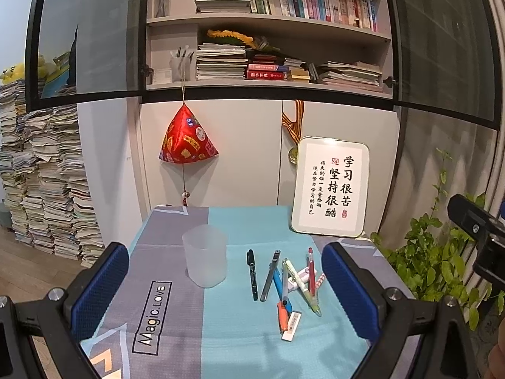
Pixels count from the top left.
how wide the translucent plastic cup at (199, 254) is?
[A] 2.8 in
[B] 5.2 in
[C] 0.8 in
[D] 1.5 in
[A]

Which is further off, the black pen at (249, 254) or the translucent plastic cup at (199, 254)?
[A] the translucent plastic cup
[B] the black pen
[B]

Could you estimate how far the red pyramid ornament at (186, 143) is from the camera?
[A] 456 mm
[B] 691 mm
[B]

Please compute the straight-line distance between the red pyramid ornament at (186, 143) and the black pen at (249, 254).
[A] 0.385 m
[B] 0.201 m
[A]

